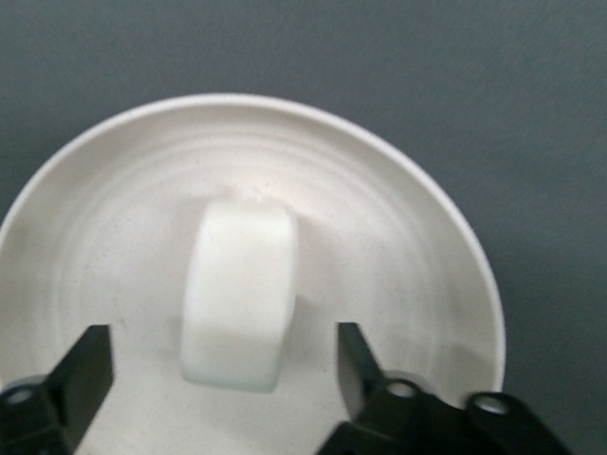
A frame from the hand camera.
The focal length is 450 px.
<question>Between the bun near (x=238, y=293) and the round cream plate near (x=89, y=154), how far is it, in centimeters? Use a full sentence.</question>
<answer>The distance from the round cream plate near (x=89, y=154) to the bun near (x=238, y=293) is 7.5 centimeters.</answer>
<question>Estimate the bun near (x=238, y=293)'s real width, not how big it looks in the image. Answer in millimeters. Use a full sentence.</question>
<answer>In reality, the bun near (x=238, y=293) is 39 millimeters wide.</answer>
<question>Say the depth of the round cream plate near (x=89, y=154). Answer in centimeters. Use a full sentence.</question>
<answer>The round cream plate near (x=89, y=154) appears at a camera distance of 16.5 centimeters.</answer>
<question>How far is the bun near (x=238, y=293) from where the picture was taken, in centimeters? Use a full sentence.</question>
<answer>The z-distance from the camera to the bun near (x=238, y=293) is 15.6 centimeters.</answer>
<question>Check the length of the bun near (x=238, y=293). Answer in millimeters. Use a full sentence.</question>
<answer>In the real world, the longest dimension of the bun near (x=238, y=293) is about 70 millimeters.</answer>
